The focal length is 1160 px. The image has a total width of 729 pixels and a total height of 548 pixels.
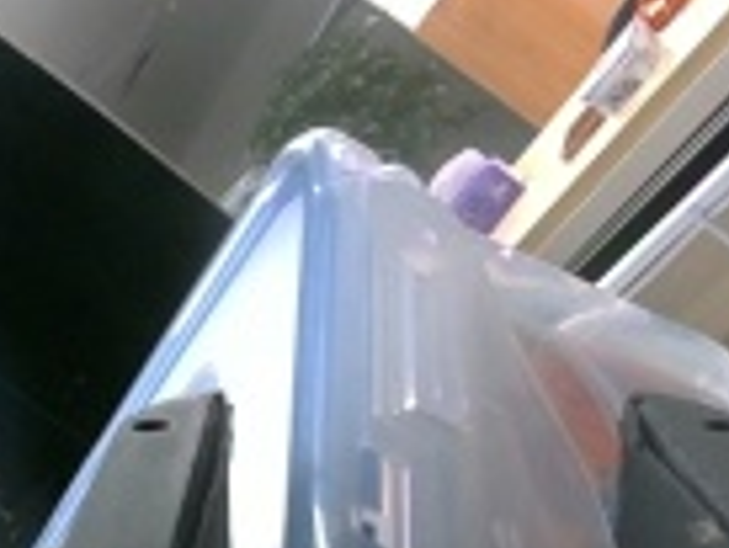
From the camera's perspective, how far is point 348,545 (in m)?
0.094

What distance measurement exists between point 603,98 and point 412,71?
234.0cm

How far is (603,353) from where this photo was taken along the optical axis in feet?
0.437

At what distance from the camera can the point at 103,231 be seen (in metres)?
1.345

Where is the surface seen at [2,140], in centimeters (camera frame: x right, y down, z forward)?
(-41.6, -15.1, 134.3)

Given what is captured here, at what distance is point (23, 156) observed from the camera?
134.1 centimetres

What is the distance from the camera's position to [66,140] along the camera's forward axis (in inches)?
51.90

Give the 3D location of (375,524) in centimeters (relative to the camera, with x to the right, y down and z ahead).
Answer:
(0.1, 2.1, 9.7)

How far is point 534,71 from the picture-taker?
11.482 ft

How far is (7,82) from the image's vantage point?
1.313m

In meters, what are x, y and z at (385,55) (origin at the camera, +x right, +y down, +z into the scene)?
(0.063, -0.668, 3.719)

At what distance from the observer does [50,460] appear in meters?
1.512

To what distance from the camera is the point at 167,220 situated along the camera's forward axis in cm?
131.7
